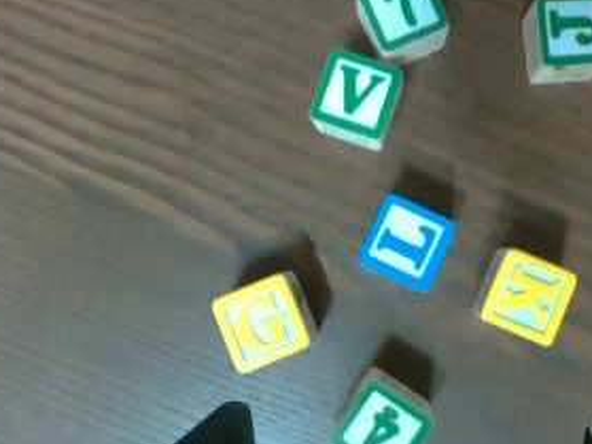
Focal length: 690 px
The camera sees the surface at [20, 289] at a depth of 31.7 cm.
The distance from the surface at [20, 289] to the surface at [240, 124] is 11.6 cm.
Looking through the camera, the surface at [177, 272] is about 30.8 cm away.
